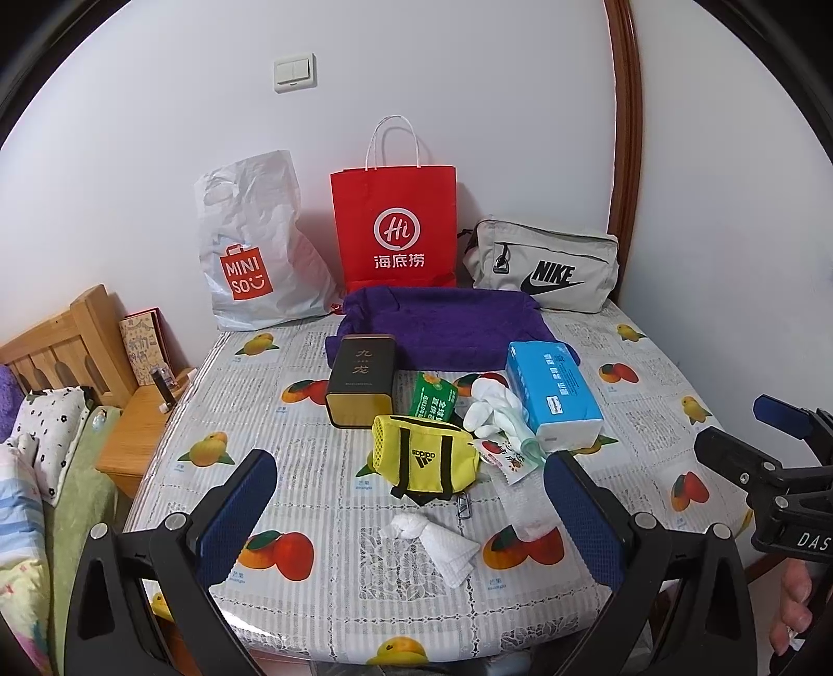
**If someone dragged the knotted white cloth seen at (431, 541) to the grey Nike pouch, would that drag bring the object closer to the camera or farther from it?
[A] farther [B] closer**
A

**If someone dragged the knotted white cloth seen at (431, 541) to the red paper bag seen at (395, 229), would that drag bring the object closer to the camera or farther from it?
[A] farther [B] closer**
A

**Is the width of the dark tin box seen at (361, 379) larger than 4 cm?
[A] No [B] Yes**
B

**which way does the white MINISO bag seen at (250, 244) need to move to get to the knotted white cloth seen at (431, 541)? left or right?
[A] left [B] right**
B

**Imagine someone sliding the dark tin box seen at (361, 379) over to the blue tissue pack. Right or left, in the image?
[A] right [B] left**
A

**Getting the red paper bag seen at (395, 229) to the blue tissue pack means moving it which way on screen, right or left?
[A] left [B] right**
B

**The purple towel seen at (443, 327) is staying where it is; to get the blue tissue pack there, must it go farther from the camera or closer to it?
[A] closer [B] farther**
B

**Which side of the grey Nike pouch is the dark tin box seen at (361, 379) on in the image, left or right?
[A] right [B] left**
B

